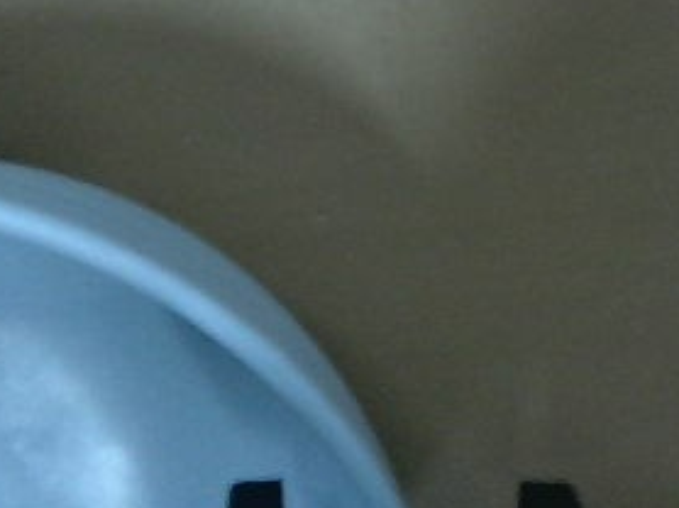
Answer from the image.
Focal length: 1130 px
**does the spot at pixel <35, 199> exceed 8.5 cm in distance from the camera
Answer yes or no.**
Yes.

**does the spot at pixel <189, 394> exceed 8.4 cm in distance from the camera
Answer yes or no.**
Yes.

**does the spot at pixel <658, 128> exceed 30 cm in distance from the camera
Answer yes or no.**
No.

